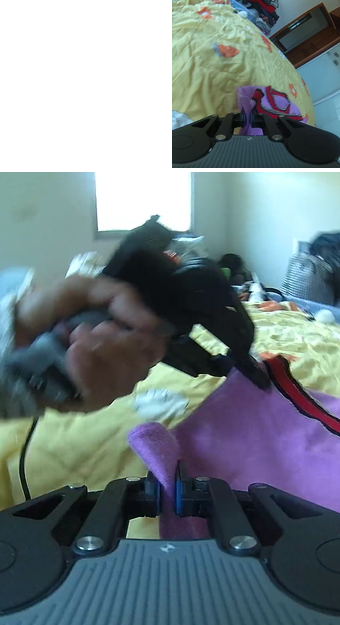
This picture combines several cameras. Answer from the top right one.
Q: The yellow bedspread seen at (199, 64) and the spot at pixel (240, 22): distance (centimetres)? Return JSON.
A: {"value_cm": 39.8}
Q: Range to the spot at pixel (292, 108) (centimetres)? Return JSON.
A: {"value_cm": 41.1}
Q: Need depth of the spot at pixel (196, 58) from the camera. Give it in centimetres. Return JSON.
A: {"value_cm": 17.1}
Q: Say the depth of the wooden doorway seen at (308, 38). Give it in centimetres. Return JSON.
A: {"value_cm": 239.4}
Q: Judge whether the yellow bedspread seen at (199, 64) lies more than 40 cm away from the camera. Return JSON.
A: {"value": false}
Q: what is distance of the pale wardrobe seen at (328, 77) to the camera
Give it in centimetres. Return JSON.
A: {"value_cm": 108.4}
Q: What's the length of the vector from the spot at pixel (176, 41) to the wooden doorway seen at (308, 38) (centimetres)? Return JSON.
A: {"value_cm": 316.2}
